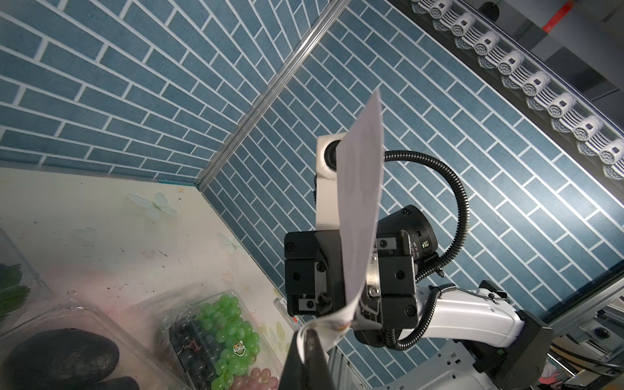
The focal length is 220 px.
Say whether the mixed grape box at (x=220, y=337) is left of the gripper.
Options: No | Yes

Yes

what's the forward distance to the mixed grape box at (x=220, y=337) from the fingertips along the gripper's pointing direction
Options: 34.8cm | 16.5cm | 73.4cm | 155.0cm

16.5cm

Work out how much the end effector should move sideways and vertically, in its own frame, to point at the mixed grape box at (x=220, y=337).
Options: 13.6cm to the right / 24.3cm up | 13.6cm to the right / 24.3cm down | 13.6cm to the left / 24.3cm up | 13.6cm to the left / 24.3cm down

13.6cm to the left / 24.3cm down

